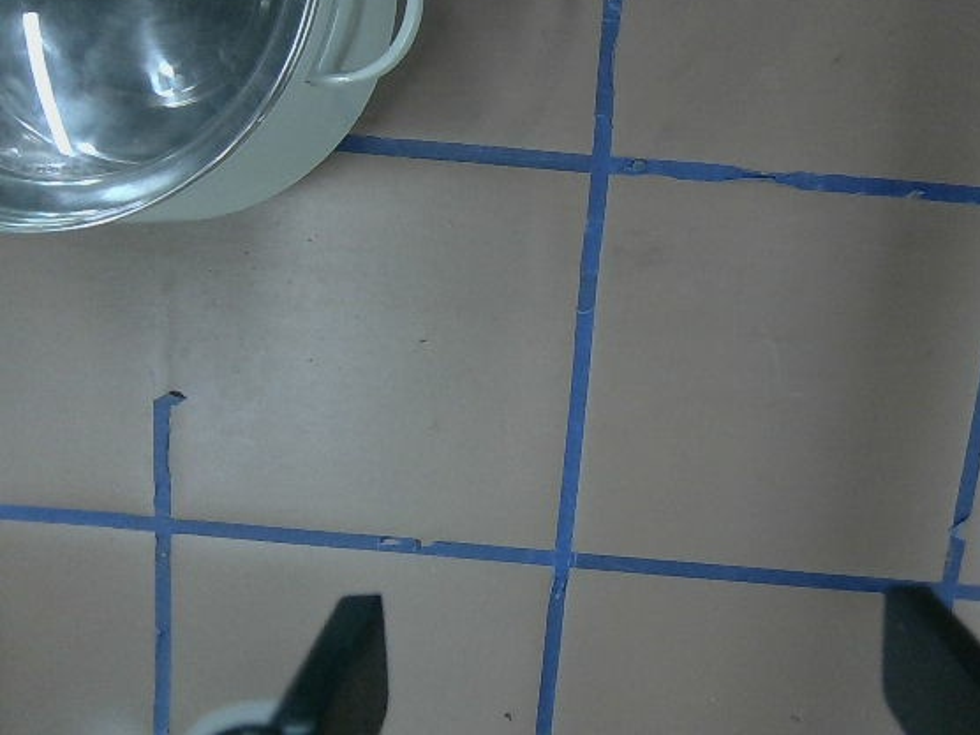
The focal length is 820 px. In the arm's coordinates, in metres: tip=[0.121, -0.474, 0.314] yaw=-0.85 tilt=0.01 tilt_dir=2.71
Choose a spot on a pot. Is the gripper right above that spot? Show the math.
Pot: at (198, 39)
Going straight down, the gripper lands at: (596, 348)
Gap right in the picture ≈ -0.194 m
Gap up in the picture ≈ 0.167 m
Picture right, in the arm's axes = (cos(yaw), sin(yaw)) = (cos(-0.85), sin(-0.85)) = (0.660, -0.751)
Picture up, in the arm's axes = (-sin(yaw), cos(yaw)) = (0.751, 0.660)
Move = gap right × picture right + gap up × picture up = -0.194 × (0.660, -0.751) + 0.167 × (0.751, 0.660) = (-0.003, 0.256) m
New position = tip + move = (0.121, -0.474) + (-0.003, 0.256) = (0.118, -0.218) m
Length of the move = √((-0.003)² + 0.256²) = 0.256 m
Lined up (within 0.02 m)? 0.256 ≥ 0.02, so no
